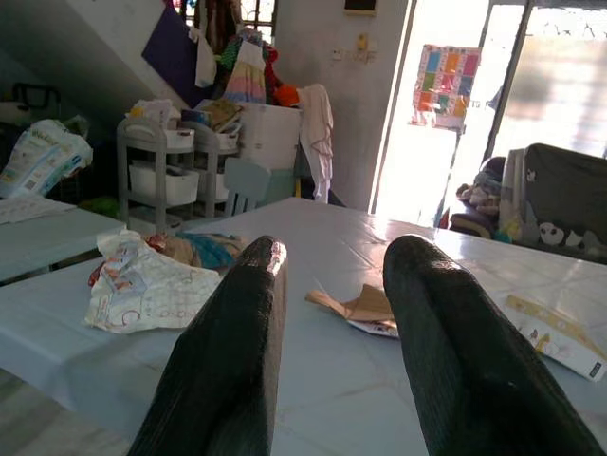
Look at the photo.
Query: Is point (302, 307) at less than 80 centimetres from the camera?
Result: Yes.
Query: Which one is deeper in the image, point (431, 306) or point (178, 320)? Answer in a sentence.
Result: Between point (178, 320) and point (431, 306), the object deeper in the scene is point (178, 320).
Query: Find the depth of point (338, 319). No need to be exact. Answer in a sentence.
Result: The distance between the camera and point (338, 319) comes out to 40 centimetres.
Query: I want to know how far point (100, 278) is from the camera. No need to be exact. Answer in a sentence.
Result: Point (100, 278) sits 35 centimetres from the camera.
